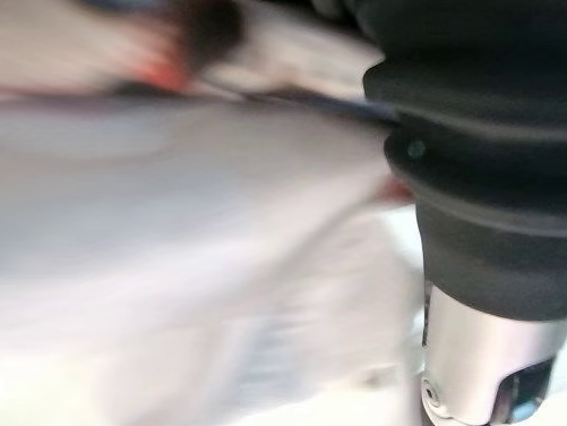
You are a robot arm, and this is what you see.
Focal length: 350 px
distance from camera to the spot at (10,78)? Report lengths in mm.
Its depth is about 99 millimeters.
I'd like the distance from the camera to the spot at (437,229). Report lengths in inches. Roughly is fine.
That's 4 inches.
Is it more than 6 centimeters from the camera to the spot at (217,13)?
Yes.
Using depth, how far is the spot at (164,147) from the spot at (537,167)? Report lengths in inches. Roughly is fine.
The distance is about 4 inches.
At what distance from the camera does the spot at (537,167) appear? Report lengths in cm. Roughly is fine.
It's roughly 6 centimeters from the lens.
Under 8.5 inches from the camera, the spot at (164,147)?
Yes.
